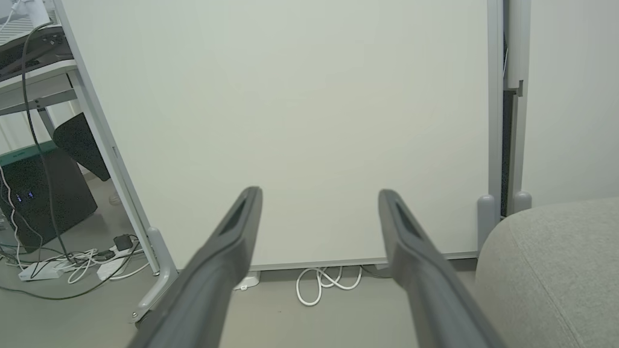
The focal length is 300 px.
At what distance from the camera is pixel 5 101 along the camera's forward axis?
3.387 ft

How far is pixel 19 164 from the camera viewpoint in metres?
1.526

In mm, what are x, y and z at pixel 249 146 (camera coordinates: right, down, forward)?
(-154, -70, 767)

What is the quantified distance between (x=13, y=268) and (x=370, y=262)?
1.724 meters

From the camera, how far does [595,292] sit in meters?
0.261

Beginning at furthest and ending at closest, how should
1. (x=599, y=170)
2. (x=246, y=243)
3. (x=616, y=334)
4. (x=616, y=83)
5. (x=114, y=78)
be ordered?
(x=114, y=78), (x=599, y=170), (x=616, y=83), (x=616, y=334), (x=246, y=243)

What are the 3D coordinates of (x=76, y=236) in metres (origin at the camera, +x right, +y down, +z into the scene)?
(-1.338, 0.361, 1.708)

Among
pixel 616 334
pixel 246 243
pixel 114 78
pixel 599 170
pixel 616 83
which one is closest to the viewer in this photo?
pixel 246 243

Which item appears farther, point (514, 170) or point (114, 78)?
point (114, 78)

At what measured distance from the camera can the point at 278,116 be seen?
2.370 feet

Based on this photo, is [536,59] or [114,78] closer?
[536,59]

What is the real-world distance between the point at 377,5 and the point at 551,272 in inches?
21.67

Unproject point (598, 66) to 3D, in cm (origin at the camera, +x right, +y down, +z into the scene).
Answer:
(57.7, -21.6, 54.8)

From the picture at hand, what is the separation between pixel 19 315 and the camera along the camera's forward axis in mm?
1050

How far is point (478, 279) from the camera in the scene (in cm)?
47.3

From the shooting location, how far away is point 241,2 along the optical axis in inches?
25.37

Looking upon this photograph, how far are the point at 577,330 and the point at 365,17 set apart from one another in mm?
604

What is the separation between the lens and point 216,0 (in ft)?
2.146

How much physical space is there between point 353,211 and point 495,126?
385 mm

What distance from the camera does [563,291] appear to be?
11.13 inches

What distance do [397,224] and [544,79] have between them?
2.311ft

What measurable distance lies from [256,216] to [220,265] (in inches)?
0.93

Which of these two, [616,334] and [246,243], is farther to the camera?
[616,334]
